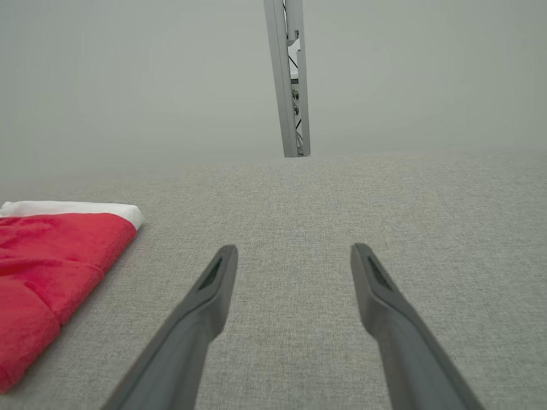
how much further is the spot at column 459, row 133 than the spot at column 451, row 346 from the cam
Answer in centimeters. Write numbers in words.
Answer: Forty-eight centimetres
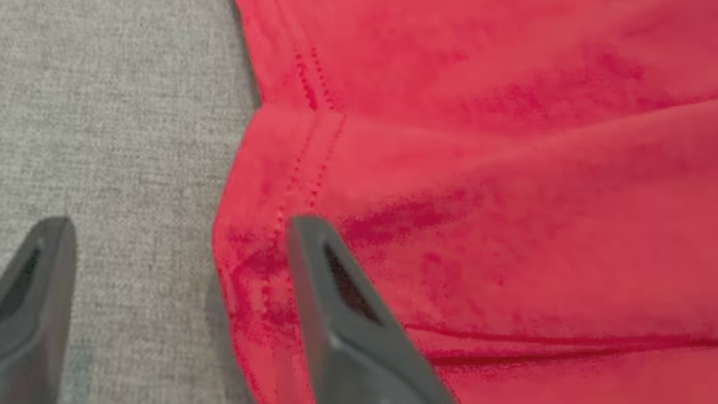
how much further is the spot at column 206, row 158 than the spot at column 177, row 382 from the cam
Answer in centimeters. Write numbers in words.
Answer: Three centimetres
